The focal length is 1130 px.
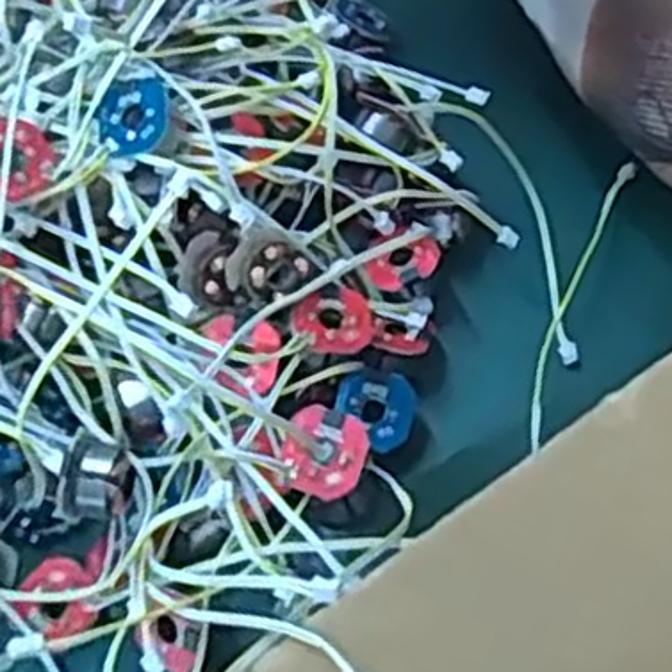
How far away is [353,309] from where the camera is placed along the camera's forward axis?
10.98 inches

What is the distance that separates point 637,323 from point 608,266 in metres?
0.019

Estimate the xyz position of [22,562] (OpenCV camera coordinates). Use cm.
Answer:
(-7.6, 5.4, 29.2)

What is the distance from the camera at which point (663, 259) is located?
0.295 metres

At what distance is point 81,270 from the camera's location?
27.7cm

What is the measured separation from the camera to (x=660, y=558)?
233 mm

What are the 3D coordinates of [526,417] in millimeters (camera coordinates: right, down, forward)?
(47, 20, 279)

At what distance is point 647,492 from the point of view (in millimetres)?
242

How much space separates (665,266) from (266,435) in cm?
11.4

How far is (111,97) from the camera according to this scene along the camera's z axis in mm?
269

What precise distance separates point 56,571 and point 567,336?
0.138 metres

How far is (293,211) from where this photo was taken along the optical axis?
0.303 m

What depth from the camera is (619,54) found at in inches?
10.20

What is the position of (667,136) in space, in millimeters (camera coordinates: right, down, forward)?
(78, -47, 258)

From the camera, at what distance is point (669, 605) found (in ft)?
0.743
